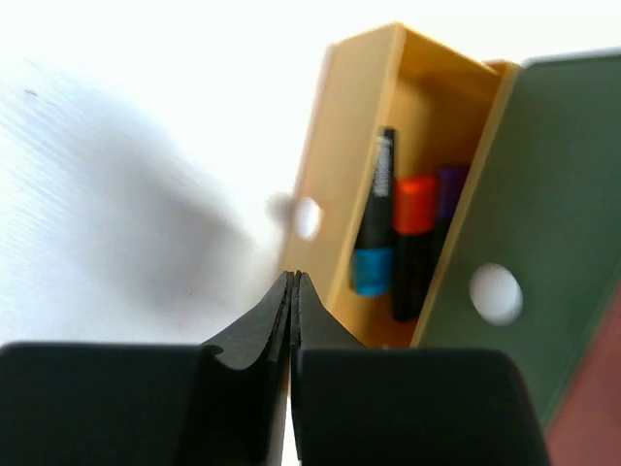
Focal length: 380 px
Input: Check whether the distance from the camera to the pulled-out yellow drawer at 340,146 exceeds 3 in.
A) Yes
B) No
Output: A)
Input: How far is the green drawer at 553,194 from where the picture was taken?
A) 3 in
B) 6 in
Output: B)
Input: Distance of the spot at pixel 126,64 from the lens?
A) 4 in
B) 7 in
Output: B)
